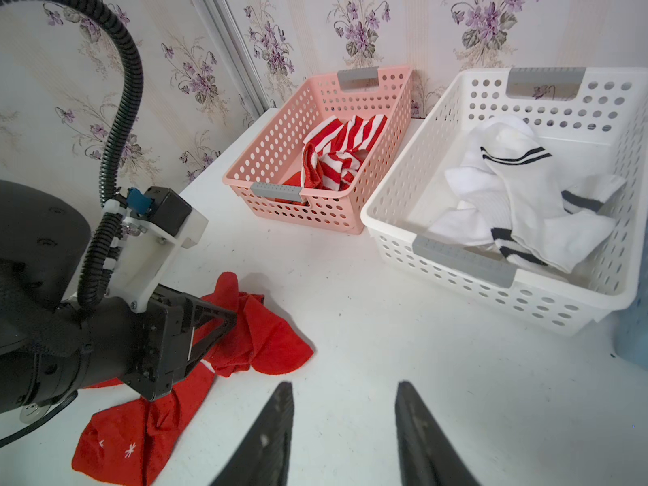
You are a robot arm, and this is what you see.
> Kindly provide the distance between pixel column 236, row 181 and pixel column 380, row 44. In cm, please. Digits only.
34.5
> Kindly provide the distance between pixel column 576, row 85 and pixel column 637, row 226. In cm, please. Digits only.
22.9
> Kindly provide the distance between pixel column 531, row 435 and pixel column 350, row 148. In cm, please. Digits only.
40.1
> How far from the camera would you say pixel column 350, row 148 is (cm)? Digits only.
45.6
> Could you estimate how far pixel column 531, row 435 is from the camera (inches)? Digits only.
8.0
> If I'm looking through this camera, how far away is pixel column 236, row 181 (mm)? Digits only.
386
